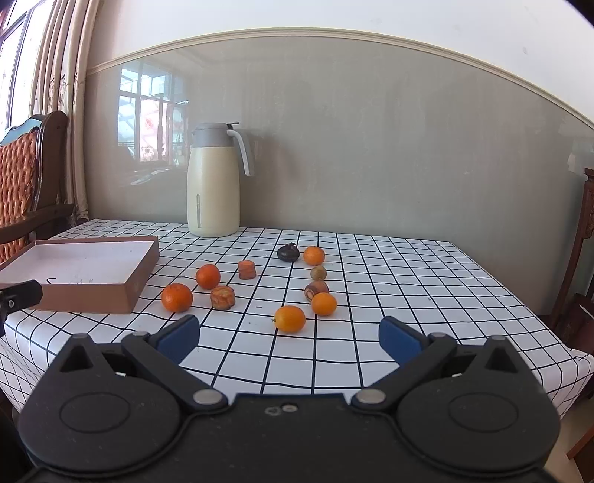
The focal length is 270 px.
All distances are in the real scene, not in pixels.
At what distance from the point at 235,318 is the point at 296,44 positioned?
70.1 centimetres

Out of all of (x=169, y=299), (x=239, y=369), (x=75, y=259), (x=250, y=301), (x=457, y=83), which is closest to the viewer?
(x=239, y=369)

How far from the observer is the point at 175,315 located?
344 millimetres

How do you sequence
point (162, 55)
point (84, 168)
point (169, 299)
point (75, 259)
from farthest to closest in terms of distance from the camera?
point (84, 168) > point (162, 55) > point (75, 259) > point (169, 299)

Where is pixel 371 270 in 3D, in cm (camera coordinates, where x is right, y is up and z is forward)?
(15.4, -3.5, 51.0)

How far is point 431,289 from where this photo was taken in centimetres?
43.7

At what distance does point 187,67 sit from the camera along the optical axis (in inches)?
25.36

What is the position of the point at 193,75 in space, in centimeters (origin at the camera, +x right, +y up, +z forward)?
(-27.9, 51.4, 65.3)

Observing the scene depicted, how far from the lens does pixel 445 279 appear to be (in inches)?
18.67

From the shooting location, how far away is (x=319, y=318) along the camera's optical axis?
359 mm

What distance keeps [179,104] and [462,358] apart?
2.824ft

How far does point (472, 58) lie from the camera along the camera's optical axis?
53.2 cm

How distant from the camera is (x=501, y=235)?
702 mm

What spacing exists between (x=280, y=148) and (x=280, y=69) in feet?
0.74

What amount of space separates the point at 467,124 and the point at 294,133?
50.4 cm

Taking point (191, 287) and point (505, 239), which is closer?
point (191, 287)

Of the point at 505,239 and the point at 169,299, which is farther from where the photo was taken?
the point at 505,239

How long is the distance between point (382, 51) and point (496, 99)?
384 mm

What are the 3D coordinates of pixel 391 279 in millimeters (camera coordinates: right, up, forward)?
(183, -50, 476)

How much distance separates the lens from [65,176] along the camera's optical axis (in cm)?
72.2

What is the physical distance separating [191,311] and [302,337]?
0.508ft

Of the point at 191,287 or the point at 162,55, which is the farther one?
the point at 162,55

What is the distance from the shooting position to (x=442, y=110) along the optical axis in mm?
612
